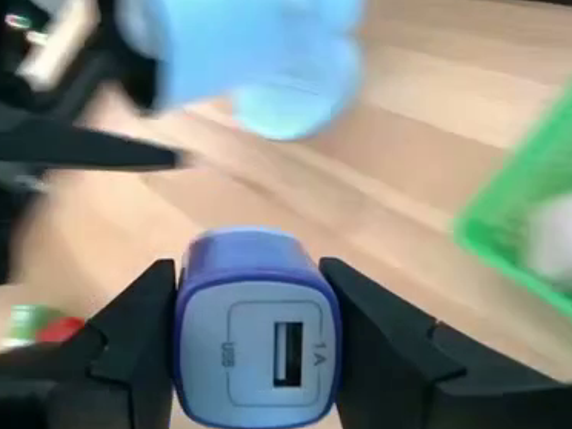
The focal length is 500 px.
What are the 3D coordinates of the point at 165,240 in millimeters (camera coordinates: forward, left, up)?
(410, 102, -22)

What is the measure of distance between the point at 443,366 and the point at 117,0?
0.31 metres

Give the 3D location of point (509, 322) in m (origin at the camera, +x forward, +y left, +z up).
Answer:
(0.280, -0.113, -0.055)

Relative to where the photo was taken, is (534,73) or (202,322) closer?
(202,322)

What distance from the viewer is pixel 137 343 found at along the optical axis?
0.07 metres

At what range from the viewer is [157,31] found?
0.819 ft

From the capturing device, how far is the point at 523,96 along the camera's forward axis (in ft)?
1.05

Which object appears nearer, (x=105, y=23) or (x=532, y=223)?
(x=532, y=223)

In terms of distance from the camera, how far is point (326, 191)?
358mm

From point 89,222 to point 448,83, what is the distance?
1.083 ft

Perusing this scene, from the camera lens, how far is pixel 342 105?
37.3 cm

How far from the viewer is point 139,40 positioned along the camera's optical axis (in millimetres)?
296

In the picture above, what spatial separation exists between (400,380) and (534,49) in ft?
1.03

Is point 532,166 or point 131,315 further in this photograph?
point 532,166

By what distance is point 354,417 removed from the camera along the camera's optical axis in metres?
0.09

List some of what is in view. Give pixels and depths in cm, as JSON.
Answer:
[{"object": "lavender charger block", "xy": [256, 326], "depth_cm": 8.3}]

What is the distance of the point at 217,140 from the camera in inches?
16.69
